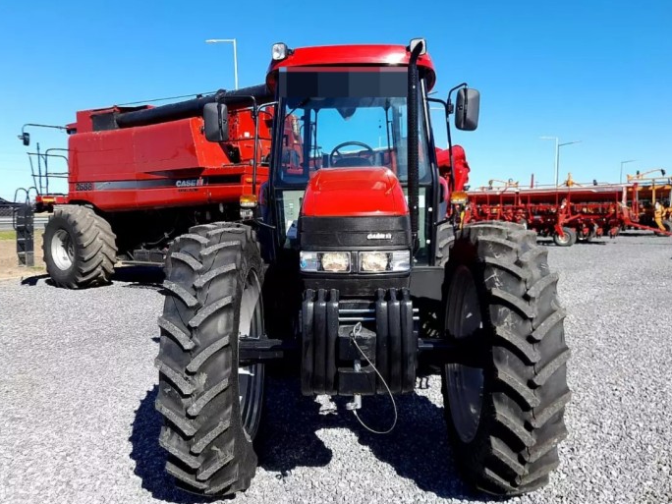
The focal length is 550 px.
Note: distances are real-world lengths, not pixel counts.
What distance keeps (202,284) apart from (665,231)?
23779 millimetres

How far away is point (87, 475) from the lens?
3.36 metres

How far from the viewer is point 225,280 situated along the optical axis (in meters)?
2.88

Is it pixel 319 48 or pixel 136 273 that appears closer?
pixel 319 48

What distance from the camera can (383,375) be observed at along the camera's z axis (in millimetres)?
2845

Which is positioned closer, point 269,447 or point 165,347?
point 165,347

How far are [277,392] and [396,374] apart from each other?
2.09 metres

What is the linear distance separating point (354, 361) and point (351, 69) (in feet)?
7.10

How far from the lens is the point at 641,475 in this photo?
320 centimetres

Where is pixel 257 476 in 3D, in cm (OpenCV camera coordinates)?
(-46, 133, 326)

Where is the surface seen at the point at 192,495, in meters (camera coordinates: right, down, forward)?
(-0.79, 1.35, 3.05)

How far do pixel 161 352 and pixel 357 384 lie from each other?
1.00 metres

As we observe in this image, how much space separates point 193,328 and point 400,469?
157 centimetres

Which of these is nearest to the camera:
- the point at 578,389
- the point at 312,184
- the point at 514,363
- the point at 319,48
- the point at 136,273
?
the point at 514,363

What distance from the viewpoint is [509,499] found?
2944mm

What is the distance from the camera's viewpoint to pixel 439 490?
10.1 ft

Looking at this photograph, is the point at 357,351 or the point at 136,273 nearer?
the point at 357,351

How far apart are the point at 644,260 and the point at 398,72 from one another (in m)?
13.4

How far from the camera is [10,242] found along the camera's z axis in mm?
22157

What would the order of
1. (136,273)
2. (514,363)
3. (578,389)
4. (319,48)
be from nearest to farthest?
1. (514,363)
2. (319,48)
3. (578,389)
4. (136,273)

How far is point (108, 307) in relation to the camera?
8733 mm

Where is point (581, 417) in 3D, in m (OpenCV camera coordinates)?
(1.84, 1.24, 4.08)

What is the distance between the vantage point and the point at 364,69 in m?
3.93
